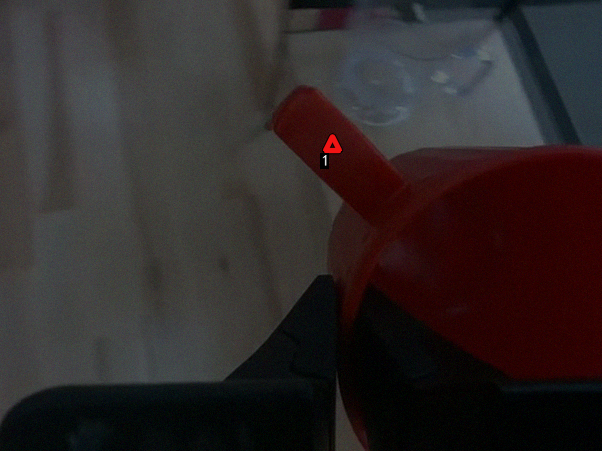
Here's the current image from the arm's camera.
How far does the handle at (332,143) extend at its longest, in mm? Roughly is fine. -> 33 mm
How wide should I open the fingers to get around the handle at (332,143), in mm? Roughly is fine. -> 14 mm
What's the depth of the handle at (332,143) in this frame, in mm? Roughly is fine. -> 93 mm
